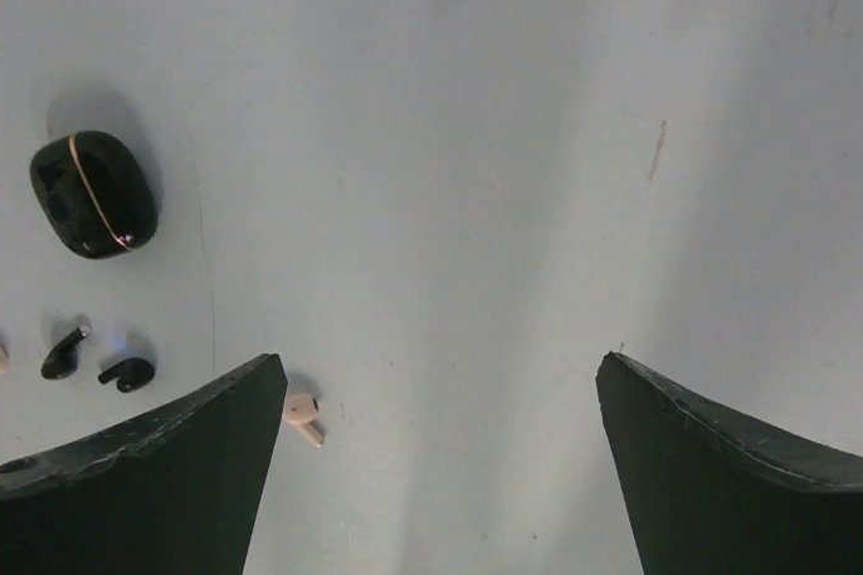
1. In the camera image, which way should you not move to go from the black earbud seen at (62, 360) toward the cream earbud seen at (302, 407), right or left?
left
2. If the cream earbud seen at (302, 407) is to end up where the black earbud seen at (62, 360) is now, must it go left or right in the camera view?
left
